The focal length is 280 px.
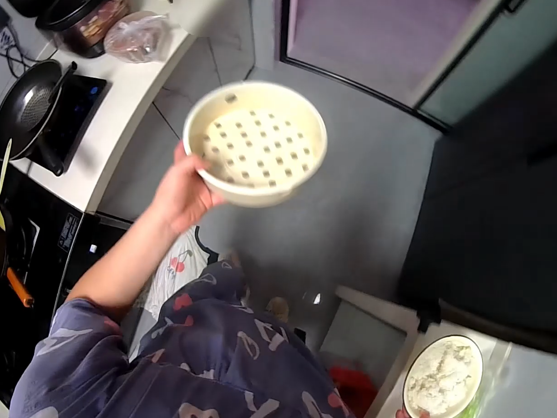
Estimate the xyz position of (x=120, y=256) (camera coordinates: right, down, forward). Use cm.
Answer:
(-19.9, 6.0, 31.1)

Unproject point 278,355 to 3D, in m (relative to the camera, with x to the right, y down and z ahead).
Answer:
(0.001, 0.197, 0.343)

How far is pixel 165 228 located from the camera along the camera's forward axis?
13.73 inches

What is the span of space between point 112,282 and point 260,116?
363mm

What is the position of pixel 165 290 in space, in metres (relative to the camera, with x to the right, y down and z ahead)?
(-0.573, 0.417, 1.309)

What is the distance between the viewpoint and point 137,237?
324 mm

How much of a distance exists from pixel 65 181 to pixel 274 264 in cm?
106.0

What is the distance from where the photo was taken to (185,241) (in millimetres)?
1364

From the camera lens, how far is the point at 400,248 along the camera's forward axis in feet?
4.495

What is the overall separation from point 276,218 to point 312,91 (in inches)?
29.00

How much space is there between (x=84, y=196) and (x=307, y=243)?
1.057 meters

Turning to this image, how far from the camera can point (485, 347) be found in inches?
18.65

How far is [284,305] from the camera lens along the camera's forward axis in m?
1.314

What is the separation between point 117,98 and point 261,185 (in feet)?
1.790

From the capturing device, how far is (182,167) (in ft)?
1.087

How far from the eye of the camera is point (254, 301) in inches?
58.10

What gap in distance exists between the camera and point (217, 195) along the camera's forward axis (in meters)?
0.412
